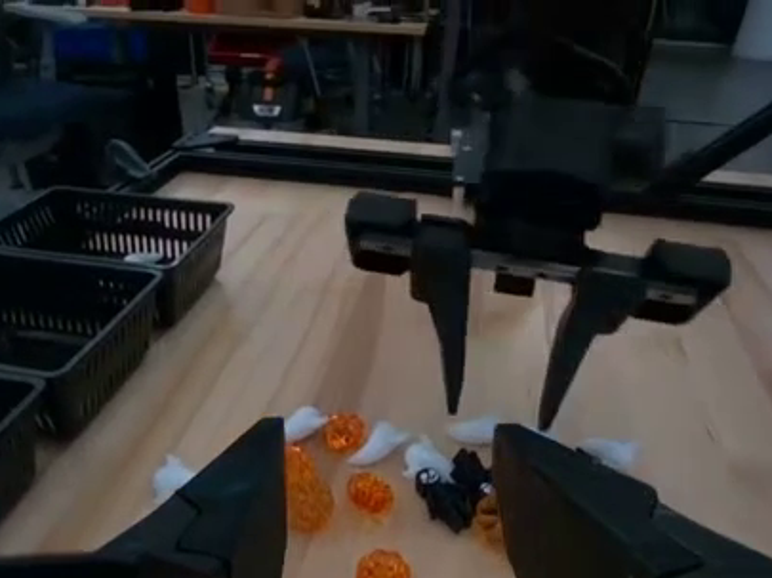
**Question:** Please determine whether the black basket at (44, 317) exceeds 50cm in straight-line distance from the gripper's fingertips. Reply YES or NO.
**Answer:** NO.

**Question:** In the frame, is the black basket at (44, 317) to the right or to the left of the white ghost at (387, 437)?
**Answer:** left

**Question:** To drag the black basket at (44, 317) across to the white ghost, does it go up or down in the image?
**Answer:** down

